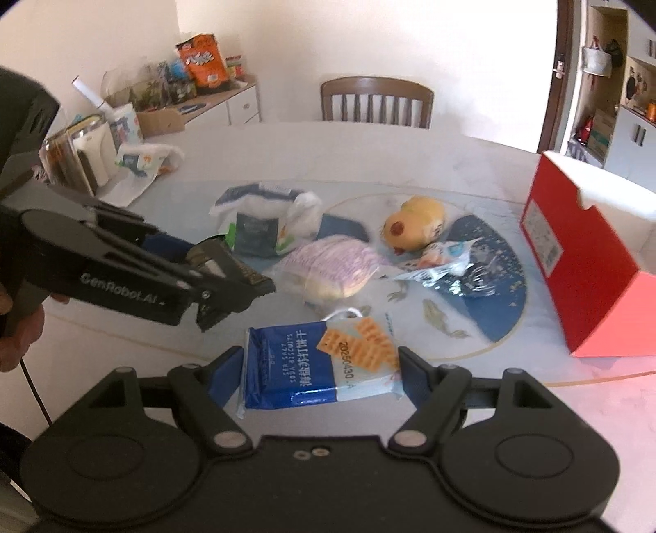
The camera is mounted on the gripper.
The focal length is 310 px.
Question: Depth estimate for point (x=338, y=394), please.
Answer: Looking through the camera, point (x=338, y=394) is about 12.2 centimeters away.

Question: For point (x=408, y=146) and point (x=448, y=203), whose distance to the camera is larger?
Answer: Given point (x=408, y=146) and point (x=448, y=203), the farther one from the lens is point (x=408, y=146).

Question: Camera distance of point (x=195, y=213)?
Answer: The range from the camera to point (x=195, y=213) is 37.5 centimeters.

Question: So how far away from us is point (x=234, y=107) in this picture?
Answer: Point (x=234, y=107) has a depth from the camera of 94.7 centimeters.

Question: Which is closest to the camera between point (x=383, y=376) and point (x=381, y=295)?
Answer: Of point (x=383, y=376) and point (x=381, y=295), the camera is closer to point (x=383, y=376).

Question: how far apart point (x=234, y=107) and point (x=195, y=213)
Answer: The distance from point (x=234, y=107) to point (x=195, y=213) is 79.8 centimeters.

